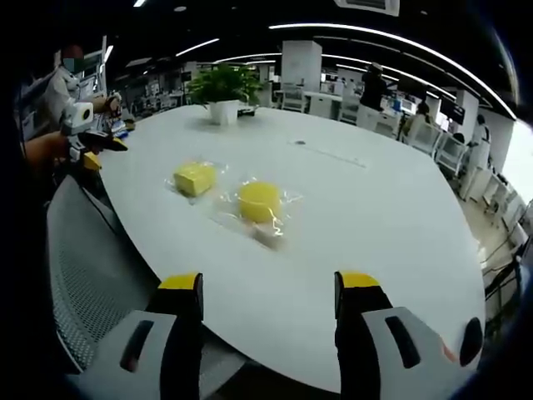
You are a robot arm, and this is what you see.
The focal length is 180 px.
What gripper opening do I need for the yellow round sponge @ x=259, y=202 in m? 0.069 metres
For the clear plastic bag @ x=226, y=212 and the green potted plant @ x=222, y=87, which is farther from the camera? The green potted plant
